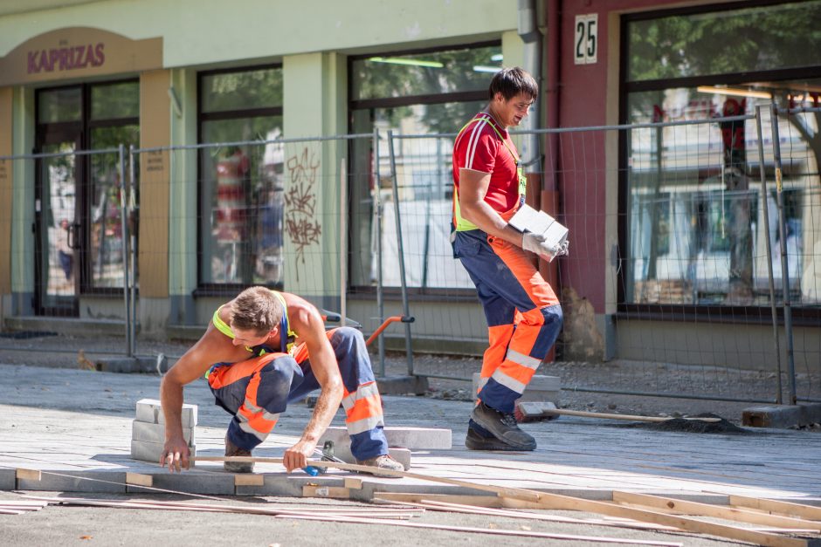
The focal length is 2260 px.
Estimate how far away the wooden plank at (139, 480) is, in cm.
1009.8
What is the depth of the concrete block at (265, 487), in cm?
1006.3
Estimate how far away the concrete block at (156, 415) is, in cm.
1068.7
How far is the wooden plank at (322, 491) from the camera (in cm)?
988.1
